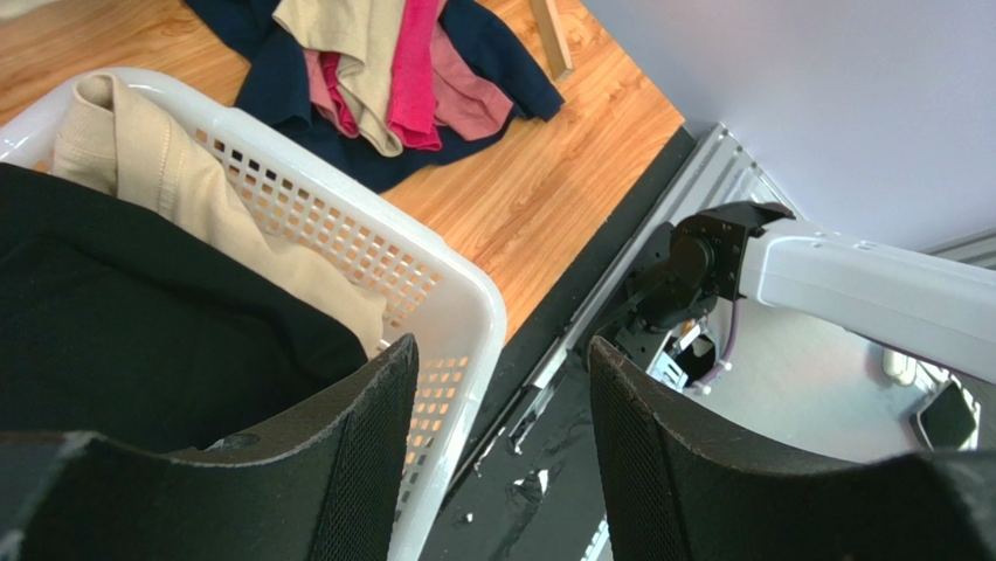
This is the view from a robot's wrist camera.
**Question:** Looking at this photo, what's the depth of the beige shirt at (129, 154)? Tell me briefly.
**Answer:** 25.3 cm, roughly.

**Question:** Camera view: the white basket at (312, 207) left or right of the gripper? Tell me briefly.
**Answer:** Left, that's it.

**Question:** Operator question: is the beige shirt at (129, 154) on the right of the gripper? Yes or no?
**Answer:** no

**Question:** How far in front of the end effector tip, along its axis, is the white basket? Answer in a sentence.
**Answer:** It's 15.0 cm.

